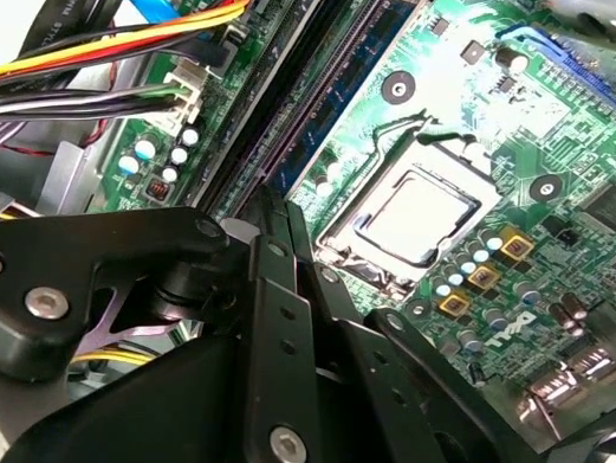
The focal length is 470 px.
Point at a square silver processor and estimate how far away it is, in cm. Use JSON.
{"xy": [430, 193], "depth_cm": 18.4}
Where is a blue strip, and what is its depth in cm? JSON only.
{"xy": [151, 4], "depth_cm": 12.3}
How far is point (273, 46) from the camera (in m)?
0.157
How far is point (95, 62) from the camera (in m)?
0.120
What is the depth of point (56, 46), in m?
0.117
